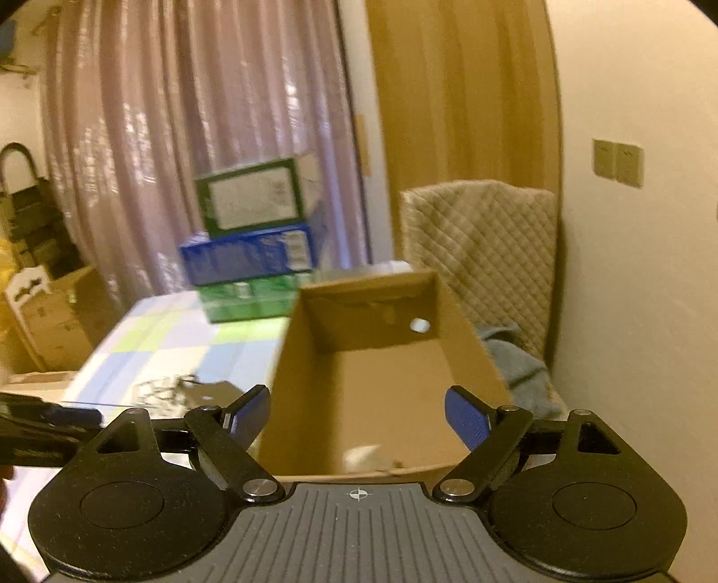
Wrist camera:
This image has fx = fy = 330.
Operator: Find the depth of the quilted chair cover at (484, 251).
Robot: 0.790 m.
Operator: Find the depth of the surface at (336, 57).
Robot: 1.216 m.
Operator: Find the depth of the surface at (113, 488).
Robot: 0.046 m.
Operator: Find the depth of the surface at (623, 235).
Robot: 0.575 m.
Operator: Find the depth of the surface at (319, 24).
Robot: 1.137 m.
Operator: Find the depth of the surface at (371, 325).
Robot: 0.537 m.
